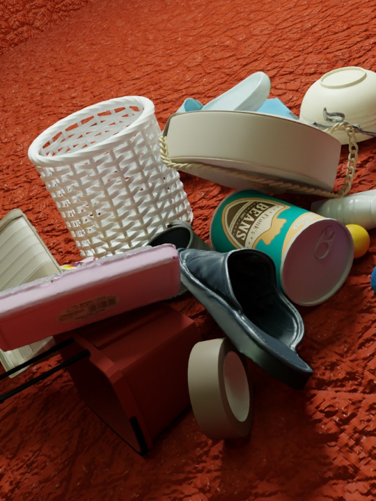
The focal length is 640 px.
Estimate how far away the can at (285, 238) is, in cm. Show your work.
Edge pixels: (223, 199), (344, 282)
True span across the line of sight ≈ 17.1 cm
Apparent span = √((344 - 223)² + (282 - 199)²) = 147 px
Depth = focal length × true span / apparent span = 640 × 17.1 / 147 = 74.4 cm
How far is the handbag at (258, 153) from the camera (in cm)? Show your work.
Edge pixels: (160, 141), (356, 161)
True span across the line of sight ≈ 25.6 cm
Apparent span = √((356 - 160)² + (161 - 141)²) = 197 px
Depth = focal length × true span / apparent span = 640 × 25.6 / 197 = 83.2 cm
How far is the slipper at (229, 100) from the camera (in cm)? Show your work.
Edge pixels: (161, 155), (269, 78)
True span across the line of sight ≈ 21.8 cm
Apparent span = √((269 - 161)² + (155 - 78)²) = 133 px
Depth = focal length × true span / apparent span = 640 × 21.8 / 133 = 104.9 cm
